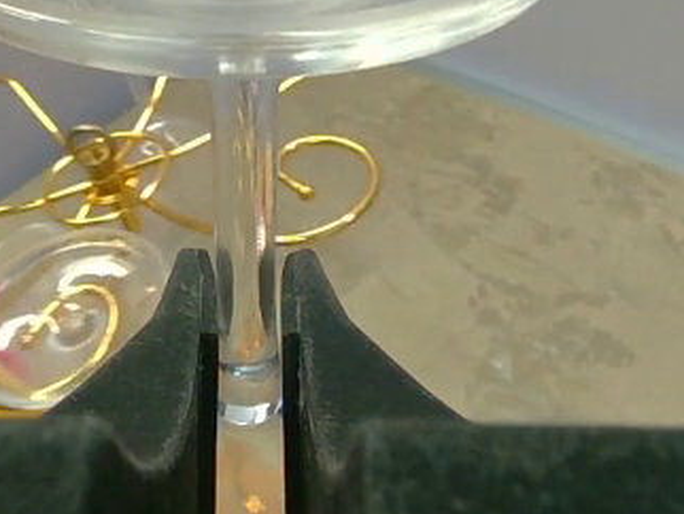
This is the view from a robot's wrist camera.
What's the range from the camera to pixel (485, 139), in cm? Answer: 79.2 cm
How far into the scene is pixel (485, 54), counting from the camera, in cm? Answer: 84.2 cm
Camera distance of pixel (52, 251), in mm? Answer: 274 mm
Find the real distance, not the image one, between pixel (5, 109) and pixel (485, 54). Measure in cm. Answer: 51.3 cm
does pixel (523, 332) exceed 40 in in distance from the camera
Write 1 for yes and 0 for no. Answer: 0
